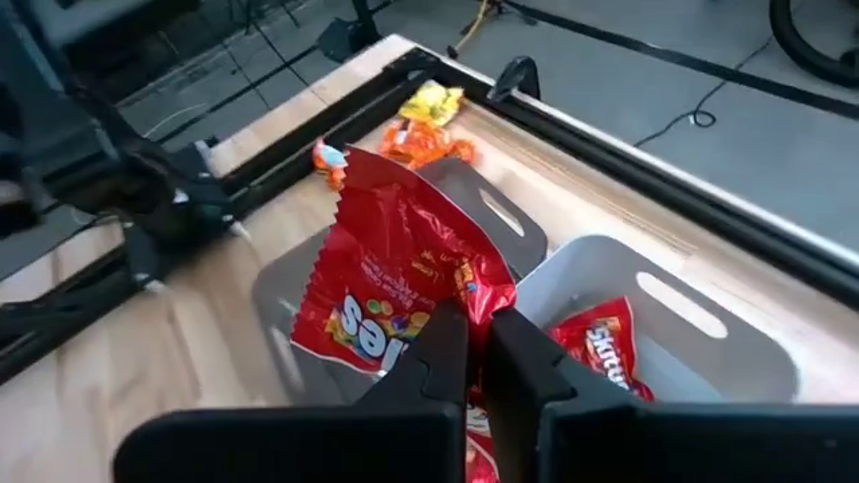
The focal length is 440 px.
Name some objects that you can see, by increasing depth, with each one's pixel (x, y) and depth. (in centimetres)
light gray plastic bin: [678, 361]; 28.8 cm
orange candy wrapper: [415, 144]; 48.7 cm
orange candy wrapper: [328, 160]; 50.3 cm
yellow candy wrapper: [435, 103]; 51.6 cm

